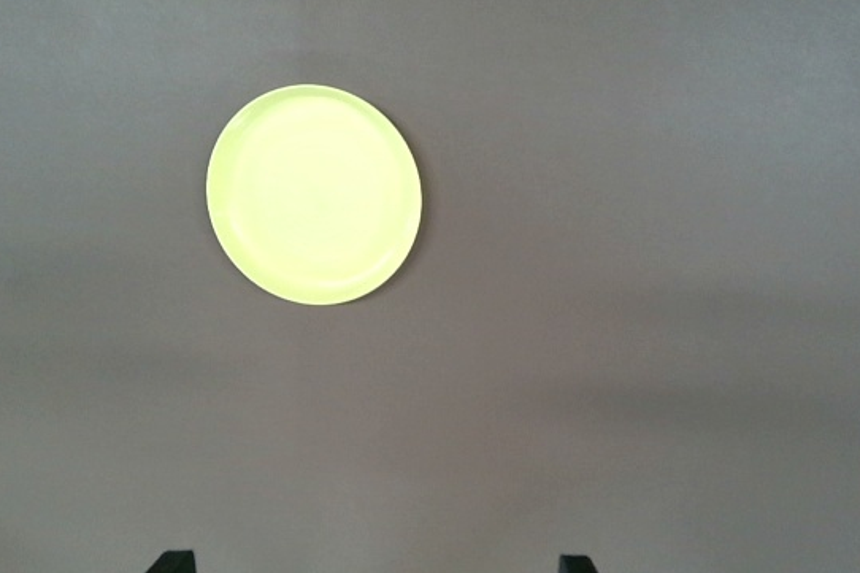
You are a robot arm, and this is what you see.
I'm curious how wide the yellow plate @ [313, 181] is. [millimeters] Probably around 186 mm.
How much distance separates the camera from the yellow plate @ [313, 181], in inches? About 21.2 in from the camera.
